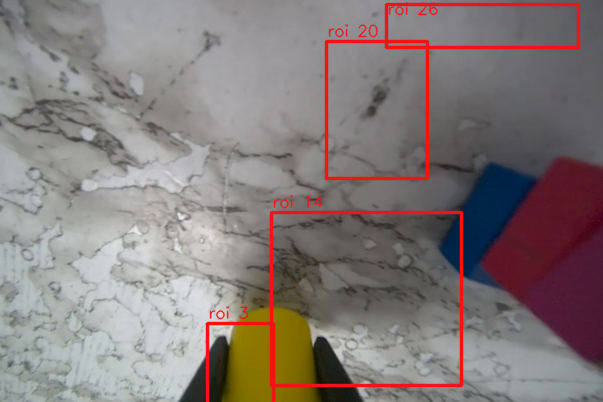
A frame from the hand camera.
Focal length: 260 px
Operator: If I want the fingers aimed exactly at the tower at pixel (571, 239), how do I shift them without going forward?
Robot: Right 61mm, up 58mm
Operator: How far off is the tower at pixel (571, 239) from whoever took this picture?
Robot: About 53mm
